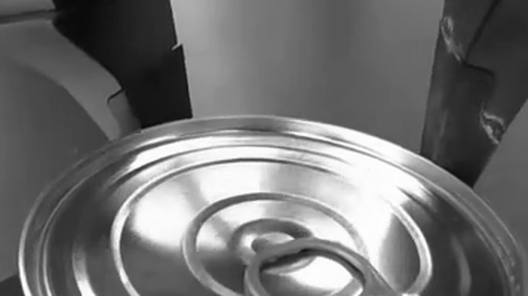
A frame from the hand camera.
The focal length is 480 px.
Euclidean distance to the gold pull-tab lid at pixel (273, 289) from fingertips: 0.030 meters.
